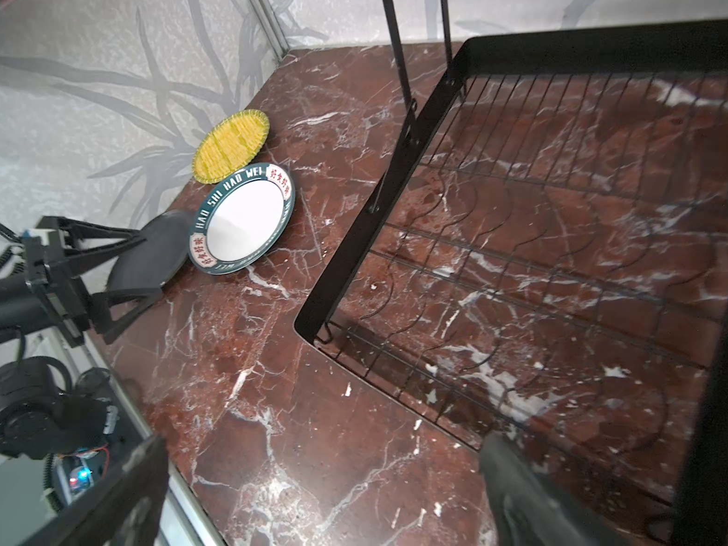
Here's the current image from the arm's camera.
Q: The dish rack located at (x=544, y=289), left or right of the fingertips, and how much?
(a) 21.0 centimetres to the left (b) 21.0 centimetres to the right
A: b
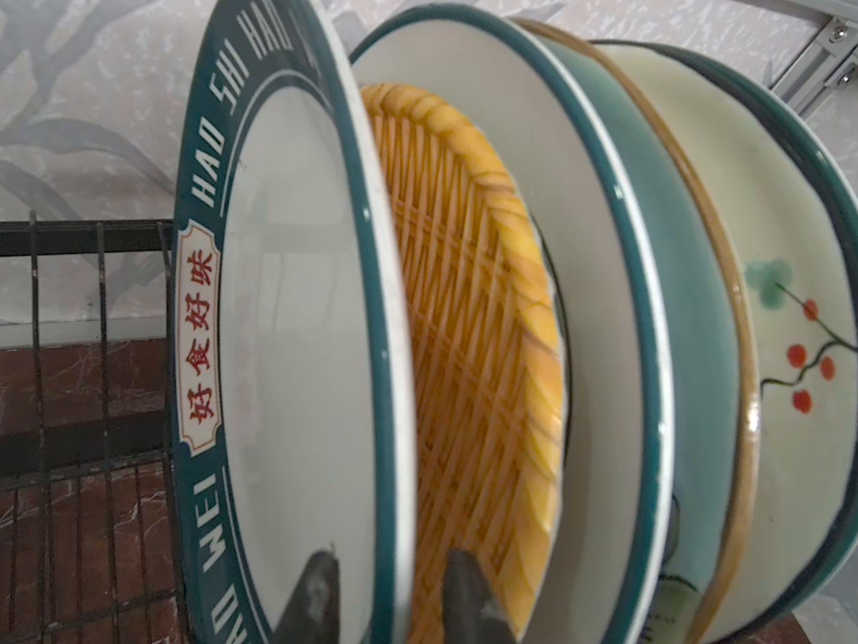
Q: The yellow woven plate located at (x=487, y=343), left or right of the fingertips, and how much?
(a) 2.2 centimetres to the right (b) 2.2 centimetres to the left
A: a
